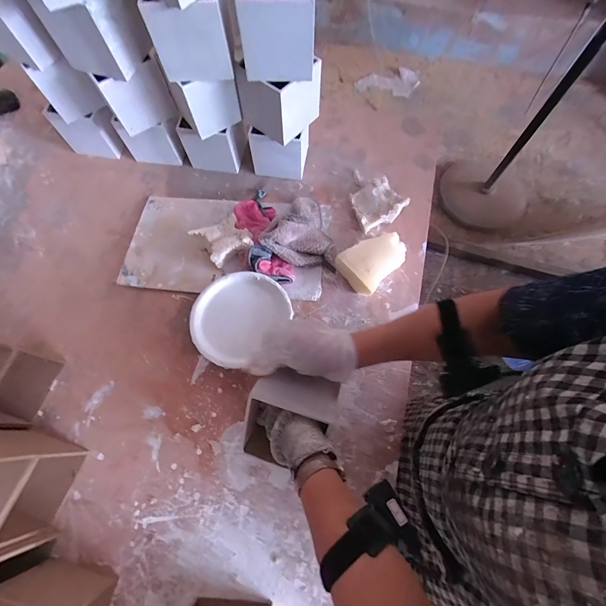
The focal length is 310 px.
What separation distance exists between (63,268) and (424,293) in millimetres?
1232

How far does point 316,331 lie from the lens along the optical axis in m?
0.41

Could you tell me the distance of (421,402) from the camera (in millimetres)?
651

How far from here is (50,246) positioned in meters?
0.66

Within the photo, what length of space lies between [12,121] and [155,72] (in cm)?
51.1

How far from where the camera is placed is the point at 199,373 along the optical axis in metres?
0.56

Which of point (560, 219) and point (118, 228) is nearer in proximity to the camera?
point (118, 228)

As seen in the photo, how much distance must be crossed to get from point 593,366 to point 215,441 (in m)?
0.50

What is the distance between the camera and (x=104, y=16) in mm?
471

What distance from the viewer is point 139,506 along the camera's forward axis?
485mm

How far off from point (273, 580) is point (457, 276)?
51.27 inches

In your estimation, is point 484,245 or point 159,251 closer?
point 159,251

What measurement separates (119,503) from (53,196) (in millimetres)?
678

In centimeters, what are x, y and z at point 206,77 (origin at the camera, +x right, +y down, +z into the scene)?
(-16.7, -39.1, 53.7)

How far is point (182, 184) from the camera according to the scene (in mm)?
731

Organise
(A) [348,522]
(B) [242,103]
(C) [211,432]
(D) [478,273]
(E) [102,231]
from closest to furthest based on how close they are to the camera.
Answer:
(A) [348,522], (C) [211,432], (B) [242,103], (E) [102,231], (D) [478,273]

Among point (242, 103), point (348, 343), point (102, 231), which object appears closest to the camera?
point (348, 343)

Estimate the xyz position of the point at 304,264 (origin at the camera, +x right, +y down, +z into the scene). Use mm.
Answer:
(3, -76, 613)

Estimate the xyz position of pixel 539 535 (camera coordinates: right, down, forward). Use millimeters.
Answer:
(147, 144, 192)

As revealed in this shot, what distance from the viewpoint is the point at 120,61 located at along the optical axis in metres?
0.52

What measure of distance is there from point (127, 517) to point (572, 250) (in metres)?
1.82

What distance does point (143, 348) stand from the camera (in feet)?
1.89

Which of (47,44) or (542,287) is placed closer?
(542,287)
